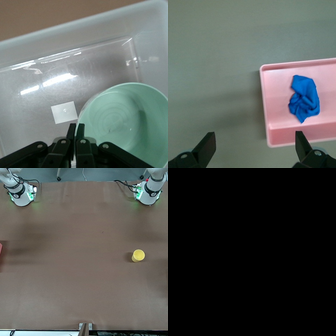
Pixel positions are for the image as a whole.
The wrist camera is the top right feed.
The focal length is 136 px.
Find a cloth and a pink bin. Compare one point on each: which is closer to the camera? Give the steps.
Cloth: at (304, 99), depth ≈ 43.9 cm
Pink bin: at (264, 105), depth ≈ 39.8 cm
Comparison: 39.8 < 43.9
Closer to the camera: pink bin
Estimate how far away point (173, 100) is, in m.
0.466
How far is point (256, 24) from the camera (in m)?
0.451
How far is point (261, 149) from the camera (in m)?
0.494
